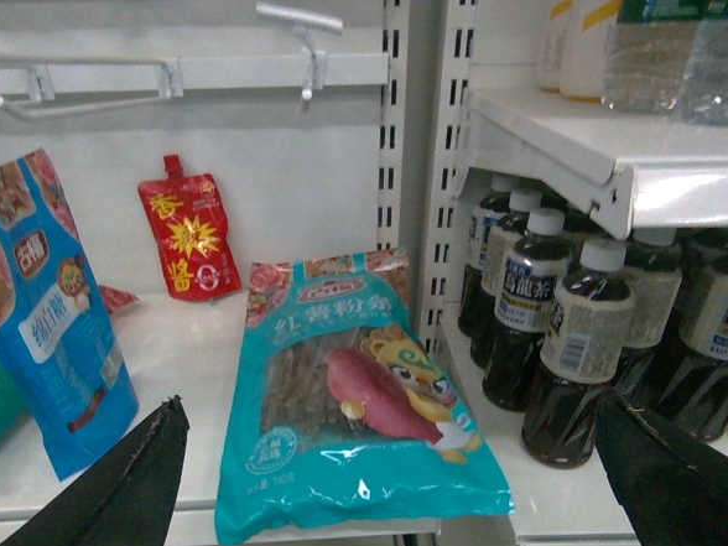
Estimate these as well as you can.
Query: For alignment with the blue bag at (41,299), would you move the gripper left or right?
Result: left
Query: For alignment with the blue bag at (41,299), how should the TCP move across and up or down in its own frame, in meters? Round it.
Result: 0.22 left, 0.10 down
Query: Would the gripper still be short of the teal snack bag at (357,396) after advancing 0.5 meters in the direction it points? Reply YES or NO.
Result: NO
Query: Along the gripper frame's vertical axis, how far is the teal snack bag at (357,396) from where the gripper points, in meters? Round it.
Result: 0.19 down
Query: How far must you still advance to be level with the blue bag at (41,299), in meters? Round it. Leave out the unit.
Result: 0.23
